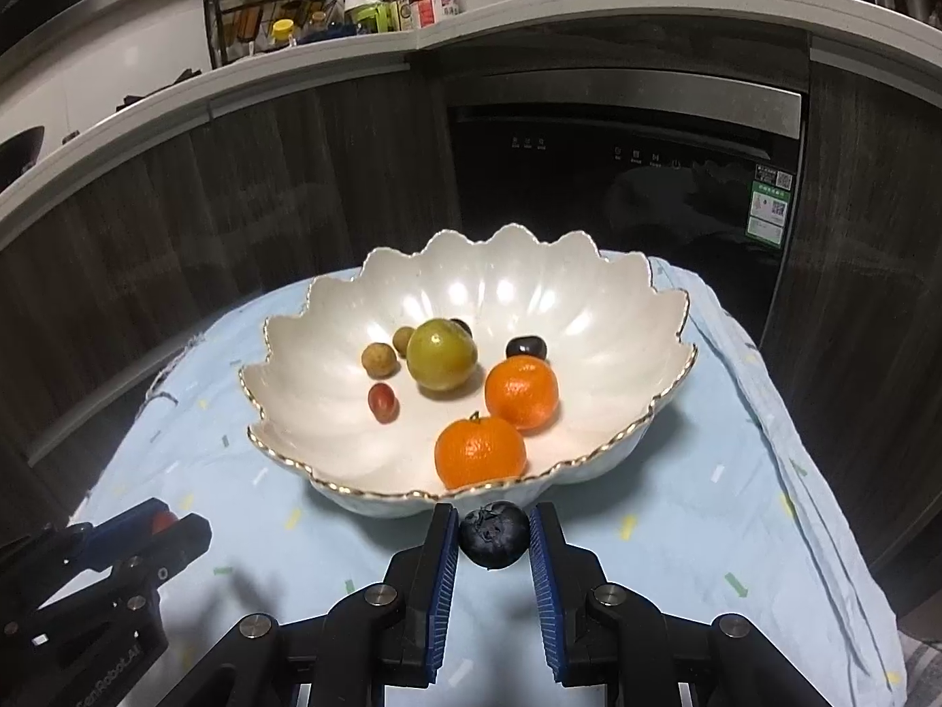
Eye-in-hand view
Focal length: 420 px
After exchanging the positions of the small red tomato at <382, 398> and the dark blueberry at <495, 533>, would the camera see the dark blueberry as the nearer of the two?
No

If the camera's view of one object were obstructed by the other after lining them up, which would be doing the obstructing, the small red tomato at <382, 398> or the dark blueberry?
The dark blueberry

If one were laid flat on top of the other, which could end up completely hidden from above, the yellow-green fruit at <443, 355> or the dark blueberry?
The dark blueberry

